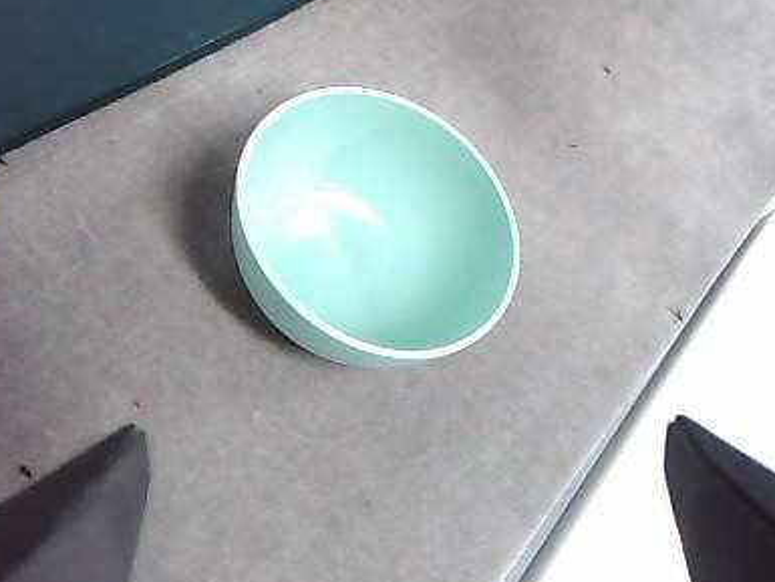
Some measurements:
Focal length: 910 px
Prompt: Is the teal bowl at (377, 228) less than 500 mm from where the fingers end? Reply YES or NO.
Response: YES

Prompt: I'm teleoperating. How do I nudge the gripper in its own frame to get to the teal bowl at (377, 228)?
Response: left: 16 mm; down: 76 mm; forward: 287 mm

